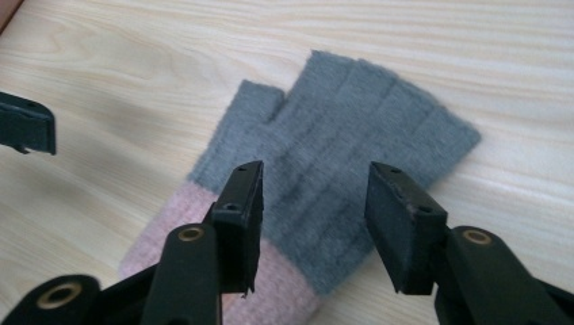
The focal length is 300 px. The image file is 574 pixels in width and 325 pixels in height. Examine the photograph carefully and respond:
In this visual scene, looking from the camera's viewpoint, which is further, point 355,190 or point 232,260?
point 355,190

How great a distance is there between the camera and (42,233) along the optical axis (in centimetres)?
20.1

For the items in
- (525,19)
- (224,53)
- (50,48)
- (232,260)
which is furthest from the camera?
(50,48)

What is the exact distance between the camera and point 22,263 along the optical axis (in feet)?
0.651

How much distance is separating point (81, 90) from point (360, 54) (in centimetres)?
21.8

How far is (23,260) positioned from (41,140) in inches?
4.45

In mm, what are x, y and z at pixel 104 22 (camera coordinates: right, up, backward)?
(-158, 122, -253)

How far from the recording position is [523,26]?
15.2 centimetres

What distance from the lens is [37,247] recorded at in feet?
0.653

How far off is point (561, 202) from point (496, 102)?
0.053 metres

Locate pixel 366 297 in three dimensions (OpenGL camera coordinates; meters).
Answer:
(0.037, -0.062, -0.136)

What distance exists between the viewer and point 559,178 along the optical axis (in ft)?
0.421

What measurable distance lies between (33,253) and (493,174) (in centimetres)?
28.1

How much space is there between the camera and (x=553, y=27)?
14.8 cm

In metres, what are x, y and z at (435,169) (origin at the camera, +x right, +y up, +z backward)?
(0.069, -0.004, -0.137)

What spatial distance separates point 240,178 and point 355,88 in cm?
9.5

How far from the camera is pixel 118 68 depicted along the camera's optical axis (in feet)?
0.756

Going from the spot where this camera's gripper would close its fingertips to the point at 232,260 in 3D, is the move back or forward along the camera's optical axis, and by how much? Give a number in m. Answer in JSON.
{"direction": "back", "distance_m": 0.041}

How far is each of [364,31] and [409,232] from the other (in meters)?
0.146

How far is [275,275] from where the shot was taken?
13.3 centimetres

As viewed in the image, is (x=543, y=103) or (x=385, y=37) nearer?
(x=543, y=103)

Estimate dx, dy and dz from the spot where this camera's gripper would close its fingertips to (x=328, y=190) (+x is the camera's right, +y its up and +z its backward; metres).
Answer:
(0.009, -0.006, -0.017)

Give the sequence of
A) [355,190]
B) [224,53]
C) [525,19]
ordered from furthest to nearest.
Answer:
1. [224,53]
2. [525,19]
3. [355,190]

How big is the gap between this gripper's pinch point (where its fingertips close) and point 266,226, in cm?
3.3

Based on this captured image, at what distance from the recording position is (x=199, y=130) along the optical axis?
0.190 m

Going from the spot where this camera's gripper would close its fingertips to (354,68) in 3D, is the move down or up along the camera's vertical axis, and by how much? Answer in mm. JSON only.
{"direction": "up", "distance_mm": 58}

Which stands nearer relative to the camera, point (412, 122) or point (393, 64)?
point (412, 122)
